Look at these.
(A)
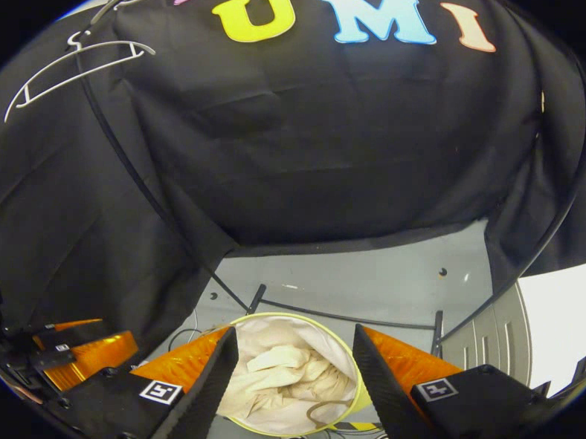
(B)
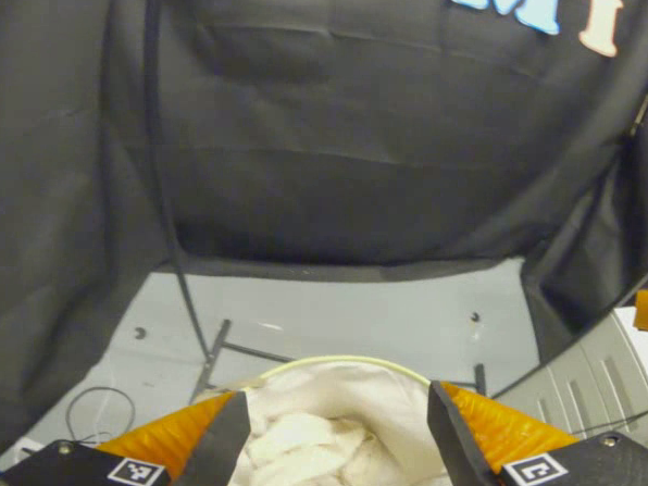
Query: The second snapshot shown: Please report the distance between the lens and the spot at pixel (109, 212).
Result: 990 millimetres
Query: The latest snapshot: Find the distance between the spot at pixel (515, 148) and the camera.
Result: 973 millimetres
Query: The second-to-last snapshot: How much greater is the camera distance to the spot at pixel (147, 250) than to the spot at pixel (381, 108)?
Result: 394 millimetres
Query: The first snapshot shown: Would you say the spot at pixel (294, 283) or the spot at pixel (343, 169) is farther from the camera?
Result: the spot at pixel (294, 283)
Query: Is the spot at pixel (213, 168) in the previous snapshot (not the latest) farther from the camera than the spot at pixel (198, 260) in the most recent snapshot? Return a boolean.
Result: false
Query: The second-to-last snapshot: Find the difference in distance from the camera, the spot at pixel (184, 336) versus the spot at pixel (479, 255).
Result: 226 millimetres
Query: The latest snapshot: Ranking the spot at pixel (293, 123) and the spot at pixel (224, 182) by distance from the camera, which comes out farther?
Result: the spot at pixel (224, 182)
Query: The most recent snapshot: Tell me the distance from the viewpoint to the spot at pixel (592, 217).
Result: 1107 millimetres
